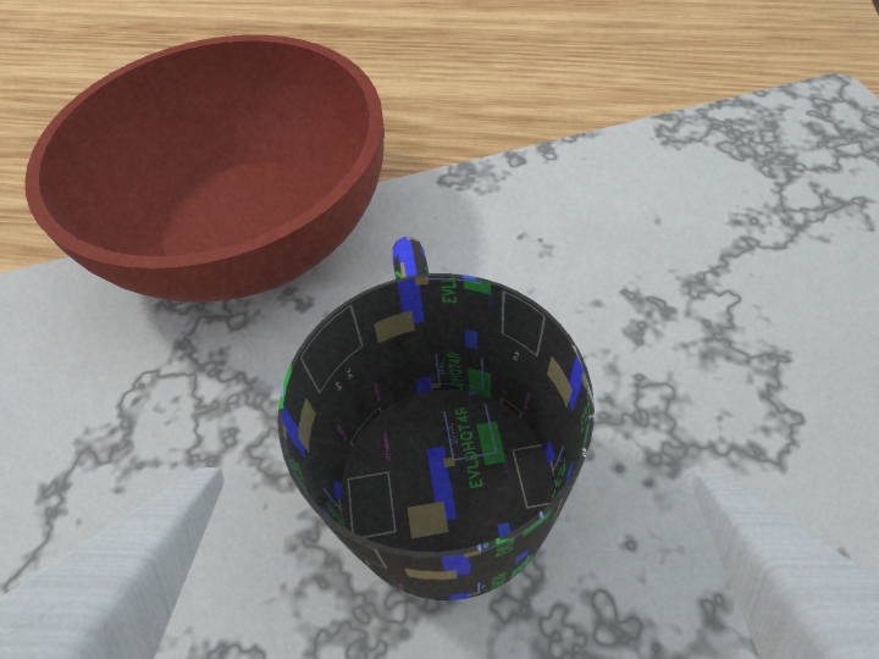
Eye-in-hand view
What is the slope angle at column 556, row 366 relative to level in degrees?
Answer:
88
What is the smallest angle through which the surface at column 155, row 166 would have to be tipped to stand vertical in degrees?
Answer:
43
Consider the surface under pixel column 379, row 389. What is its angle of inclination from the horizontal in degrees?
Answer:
86
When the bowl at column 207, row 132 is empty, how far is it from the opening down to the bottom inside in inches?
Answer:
1.8
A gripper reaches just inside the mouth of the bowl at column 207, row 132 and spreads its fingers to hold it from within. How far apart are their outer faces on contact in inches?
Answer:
4.7
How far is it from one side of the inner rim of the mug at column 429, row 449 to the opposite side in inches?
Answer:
2.8
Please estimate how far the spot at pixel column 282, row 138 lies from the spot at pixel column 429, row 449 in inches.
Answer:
6.5
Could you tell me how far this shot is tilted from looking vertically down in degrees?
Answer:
34
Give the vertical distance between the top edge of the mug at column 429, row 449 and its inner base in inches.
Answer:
2.3
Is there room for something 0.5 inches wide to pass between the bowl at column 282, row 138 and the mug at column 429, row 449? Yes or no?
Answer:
yes
